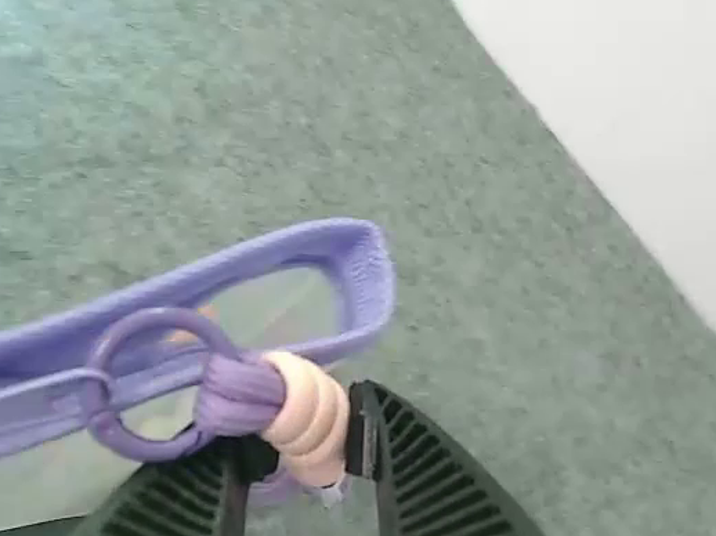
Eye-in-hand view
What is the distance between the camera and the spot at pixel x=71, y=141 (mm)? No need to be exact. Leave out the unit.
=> 341
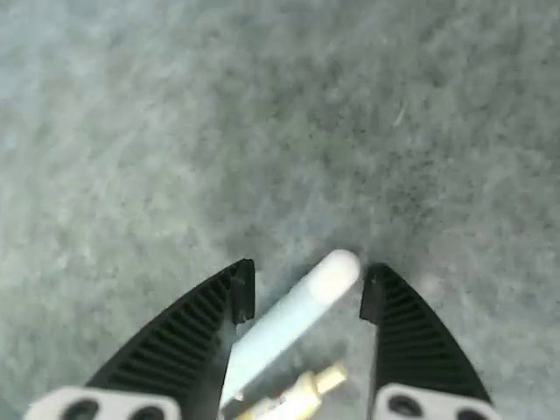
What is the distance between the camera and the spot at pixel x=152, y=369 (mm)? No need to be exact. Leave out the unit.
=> 85
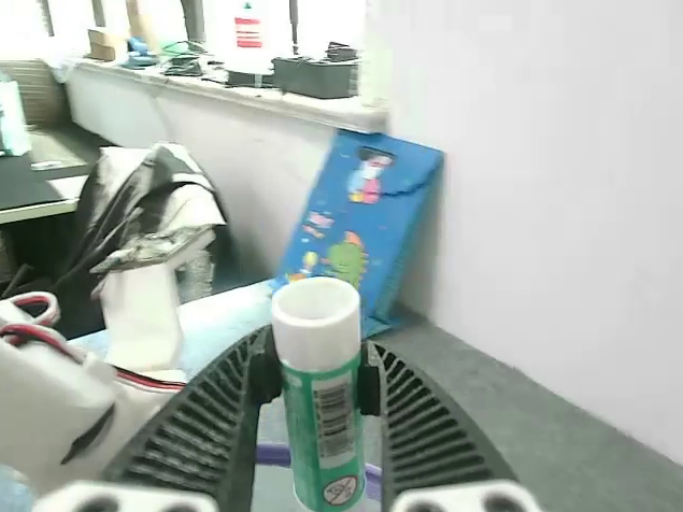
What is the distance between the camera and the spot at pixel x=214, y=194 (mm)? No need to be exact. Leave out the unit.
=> 886
